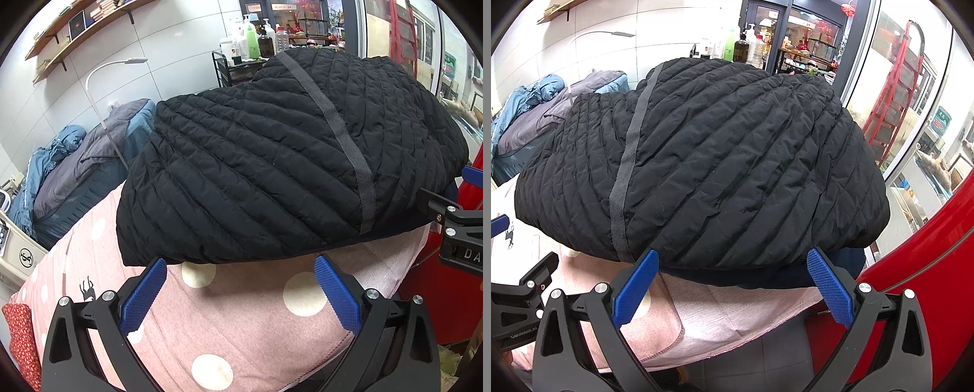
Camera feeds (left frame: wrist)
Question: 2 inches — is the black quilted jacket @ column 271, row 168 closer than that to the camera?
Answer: No.

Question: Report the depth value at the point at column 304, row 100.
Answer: 5.7 inches.

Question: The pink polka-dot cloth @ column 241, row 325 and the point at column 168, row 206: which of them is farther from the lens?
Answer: The pink polka-dot cloth @ column 241, row 325.

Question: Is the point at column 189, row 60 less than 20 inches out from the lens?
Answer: No.

